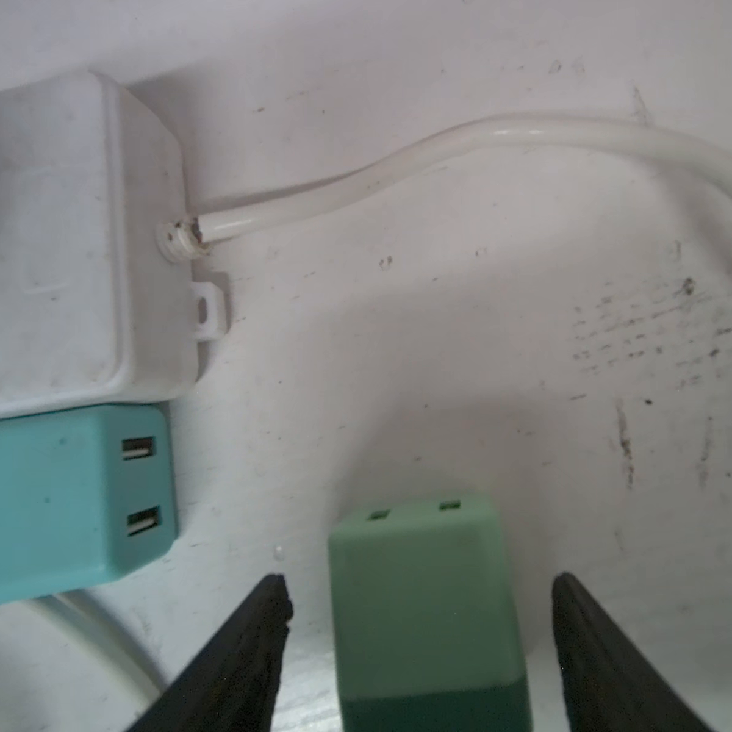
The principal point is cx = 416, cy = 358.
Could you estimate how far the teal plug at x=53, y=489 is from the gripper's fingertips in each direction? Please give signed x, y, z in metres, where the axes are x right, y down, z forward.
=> [-0.086, -0.021, 0.004]
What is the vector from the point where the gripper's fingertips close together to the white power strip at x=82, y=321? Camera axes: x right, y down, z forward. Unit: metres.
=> [-0.079, -0.059, 0.003]
